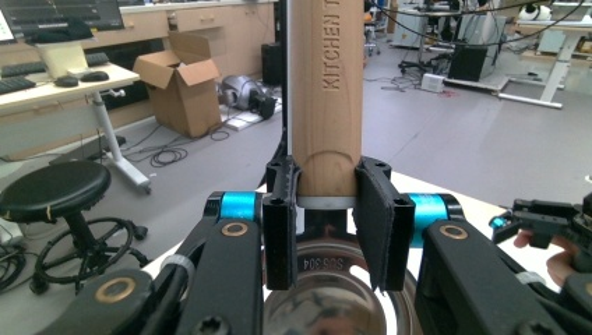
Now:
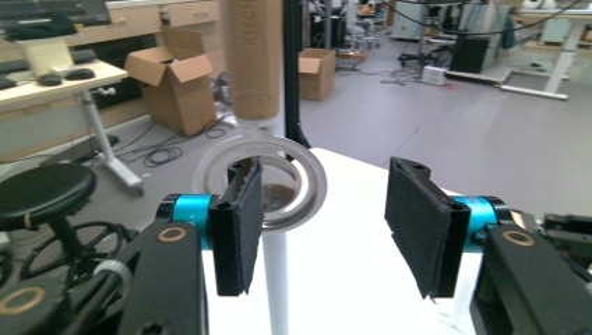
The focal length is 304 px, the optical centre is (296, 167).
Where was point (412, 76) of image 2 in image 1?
[412, 83]
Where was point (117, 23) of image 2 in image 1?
[128, 27]
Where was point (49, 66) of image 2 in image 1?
[66, 68]
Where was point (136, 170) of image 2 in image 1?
[142, 170]
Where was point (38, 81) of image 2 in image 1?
[55, 83]
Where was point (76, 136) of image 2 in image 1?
[84, 136]
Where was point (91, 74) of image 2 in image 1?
[105, 77]
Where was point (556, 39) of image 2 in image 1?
[552, 49]
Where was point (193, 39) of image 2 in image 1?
[200, 44]
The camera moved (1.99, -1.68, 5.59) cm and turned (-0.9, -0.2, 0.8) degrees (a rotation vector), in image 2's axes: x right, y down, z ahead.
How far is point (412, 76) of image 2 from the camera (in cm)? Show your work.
Same point in image 1: (412, 83)
Lens distortion: small
Corrected for the turn = (412, 83) rotated by (0.9, 0.2, -0.8) degrees = (413, 76)
Disparity in x = 413 - 412 = 1 px, too small to triangulate
Depth by eye ≈ 333.4 cm
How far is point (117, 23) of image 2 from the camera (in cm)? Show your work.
Same point in image 1: (128, 27)
Lens distortion: small
Corrected for the turn = (128, 27) rotated by (0.9, 0.2, -0.8) degrees = (126, 24)
Disparity in x = 126 - 117 = 9 px, too small to triangulate
Depth by eye ≈ 212.0 cm
